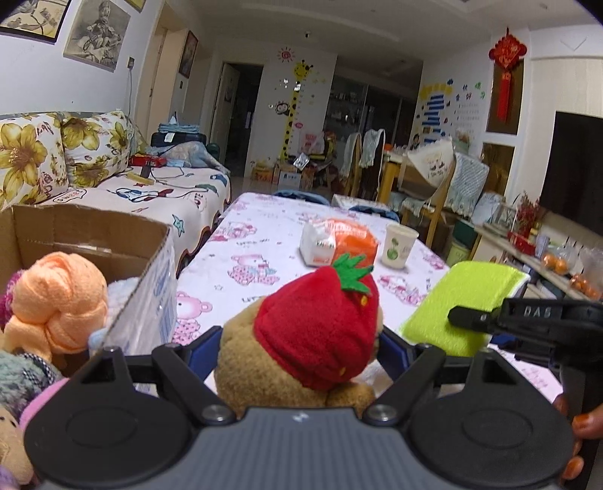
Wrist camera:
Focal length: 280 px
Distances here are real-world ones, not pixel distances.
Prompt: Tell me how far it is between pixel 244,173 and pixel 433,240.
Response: About 2.98 metres apart.

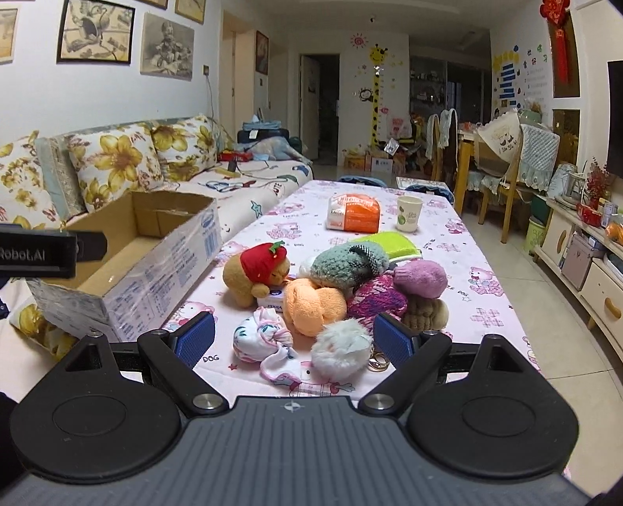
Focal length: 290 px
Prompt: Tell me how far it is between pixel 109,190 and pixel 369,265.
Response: About 1.14 metres apart.

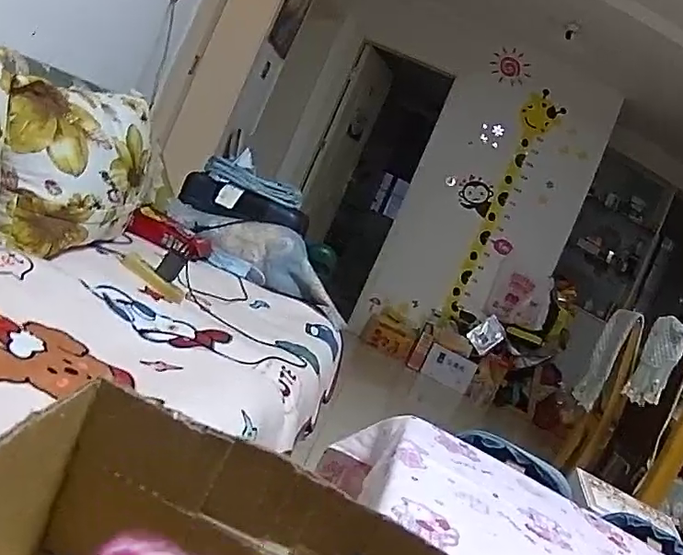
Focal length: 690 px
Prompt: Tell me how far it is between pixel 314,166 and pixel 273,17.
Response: About 1.54 metres apart.

